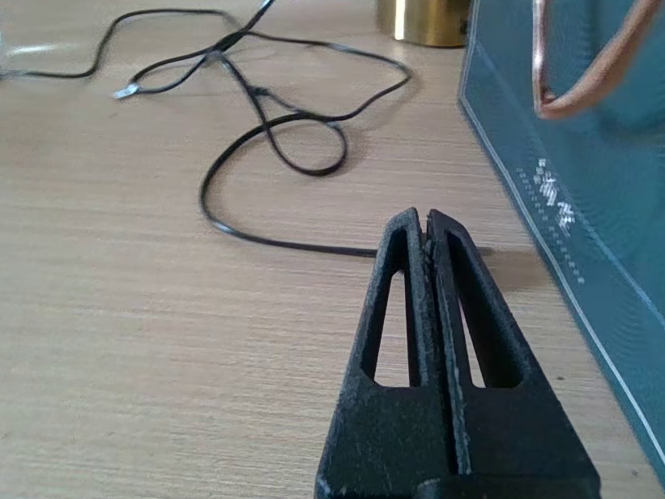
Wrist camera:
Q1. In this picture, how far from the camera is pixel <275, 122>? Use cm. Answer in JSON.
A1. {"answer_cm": 36.6}

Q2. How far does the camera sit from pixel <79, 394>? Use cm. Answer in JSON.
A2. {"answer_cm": 23.3}

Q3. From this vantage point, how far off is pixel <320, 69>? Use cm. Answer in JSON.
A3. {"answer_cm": 41.1}

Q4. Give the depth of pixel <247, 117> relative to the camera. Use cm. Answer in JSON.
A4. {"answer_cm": 37.4}

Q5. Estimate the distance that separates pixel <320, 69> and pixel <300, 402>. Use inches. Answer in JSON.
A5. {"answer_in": 11.0}

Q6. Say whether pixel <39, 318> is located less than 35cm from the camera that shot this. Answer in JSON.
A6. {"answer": true}

